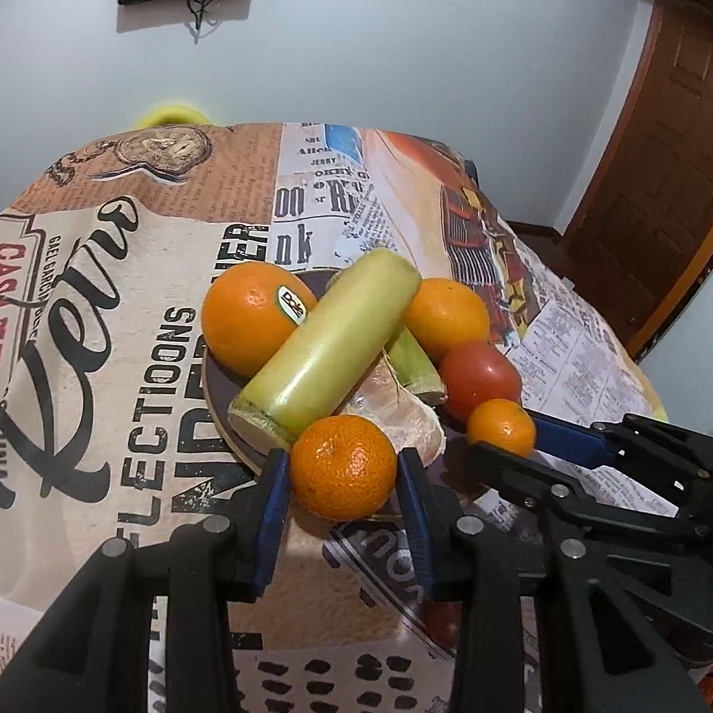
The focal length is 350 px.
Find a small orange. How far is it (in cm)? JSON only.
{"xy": [343, 460], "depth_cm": 10.7}
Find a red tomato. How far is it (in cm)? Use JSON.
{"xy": [476, 373], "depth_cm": 17.9}
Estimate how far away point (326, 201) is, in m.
0.338
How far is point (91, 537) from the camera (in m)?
0.123
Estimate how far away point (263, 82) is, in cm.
83.4
